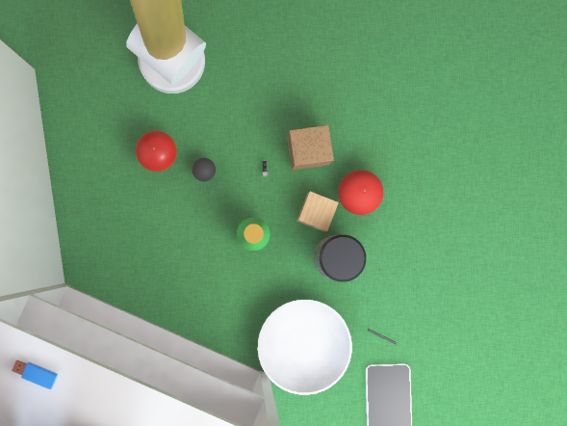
From the camera, how far is the ball at (x=203, y=170)?
a: 0.71 m
b: 1.36 m
Answer: b
depth check: the USB stick at (x=36, y=374) vs point (x=347, y=195), which is farther
a: the USB stick at (x=36, y=374)
b: point (x=347, y=195)
Answer: b
How far into the scene is the cube at (x=317, y=211), counting from the camera?
a: 2.93 m
b: 6.34 m
c: 1.35 m
Answer: c
